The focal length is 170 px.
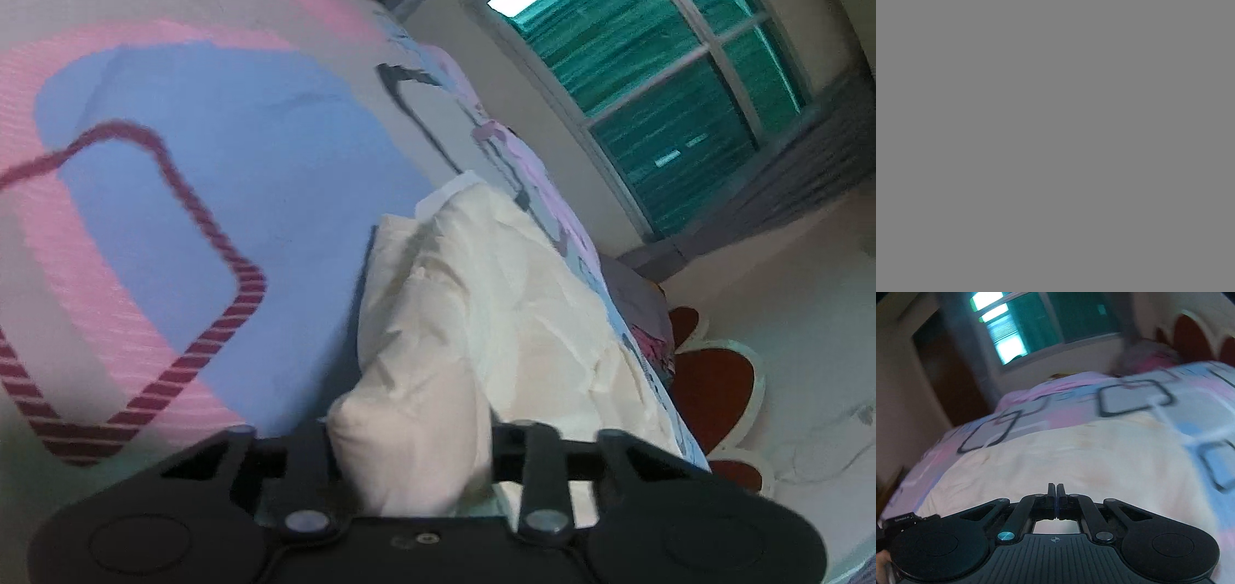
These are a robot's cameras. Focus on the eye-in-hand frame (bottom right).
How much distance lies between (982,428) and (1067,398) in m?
0.41

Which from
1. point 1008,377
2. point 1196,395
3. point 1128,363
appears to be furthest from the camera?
point 1008,377

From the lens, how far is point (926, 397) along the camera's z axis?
1.83m

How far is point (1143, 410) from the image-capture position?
0.41 metres

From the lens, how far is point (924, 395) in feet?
5.88

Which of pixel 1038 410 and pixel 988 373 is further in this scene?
pixel 988 373

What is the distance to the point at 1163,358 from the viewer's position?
107.8 cm

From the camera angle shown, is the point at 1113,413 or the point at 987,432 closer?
the point at 1113,413

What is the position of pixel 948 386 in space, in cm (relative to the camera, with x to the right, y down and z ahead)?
(-152.8, -84.3, 185.7)

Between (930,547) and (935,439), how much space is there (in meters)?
2.65

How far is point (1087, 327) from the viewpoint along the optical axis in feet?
5.08

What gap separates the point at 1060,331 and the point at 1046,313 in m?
0.28

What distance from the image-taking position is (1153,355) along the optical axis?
3.671 ft

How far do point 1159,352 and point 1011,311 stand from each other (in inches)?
65.52

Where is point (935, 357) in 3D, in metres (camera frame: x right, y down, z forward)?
(-1.669, -1.217, 1.582)

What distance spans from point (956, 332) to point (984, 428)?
1659 mm

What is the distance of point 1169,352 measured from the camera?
1056mm

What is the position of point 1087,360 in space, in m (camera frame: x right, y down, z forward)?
(0.344, -1.011, 1.749)

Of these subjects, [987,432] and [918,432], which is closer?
[987,432]

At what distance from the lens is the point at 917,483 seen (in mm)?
499

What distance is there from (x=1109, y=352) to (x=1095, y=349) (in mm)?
170

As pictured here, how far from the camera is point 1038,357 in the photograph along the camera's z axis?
5.812 feet

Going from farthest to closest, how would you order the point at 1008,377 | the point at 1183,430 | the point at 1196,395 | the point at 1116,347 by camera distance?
the point at 1008,377, the point at 1116,347, the point at 1196,395, the point at 1183,430
